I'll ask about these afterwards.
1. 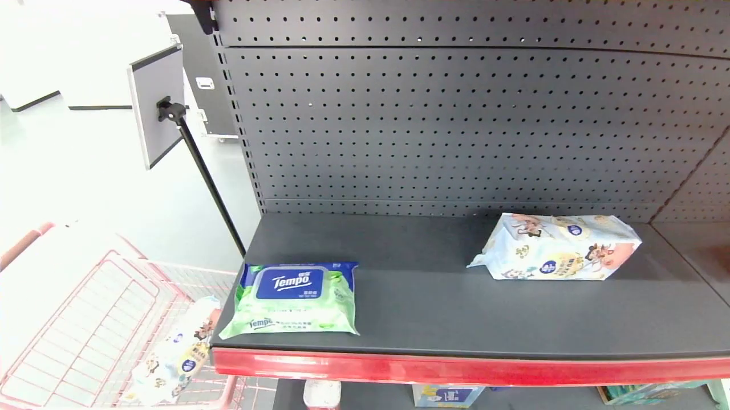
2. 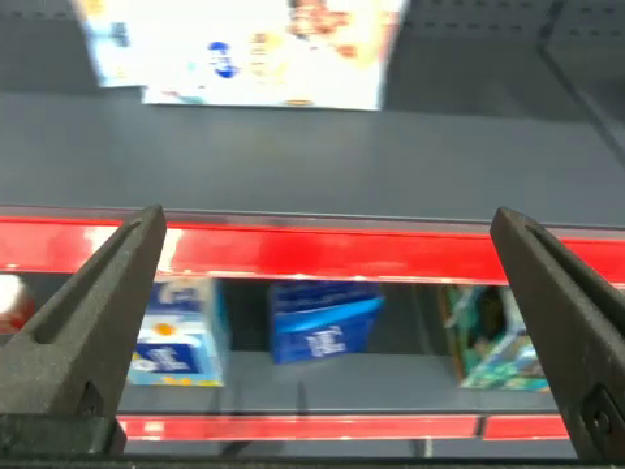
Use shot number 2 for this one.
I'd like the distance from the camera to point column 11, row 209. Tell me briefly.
About 11.2in from the camera.

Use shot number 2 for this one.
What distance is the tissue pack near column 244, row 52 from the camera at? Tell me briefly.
Looks like 13.2in.

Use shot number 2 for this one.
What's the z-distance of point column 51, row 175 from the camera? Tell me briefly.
Estimated at 12.1in.

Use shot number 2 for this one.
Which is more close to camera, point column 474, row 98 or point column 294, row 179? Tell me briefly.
Point column 294, row 179, it seems.

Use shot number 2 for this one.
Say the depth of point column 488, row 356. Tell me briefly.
About 22.6in from the camera.

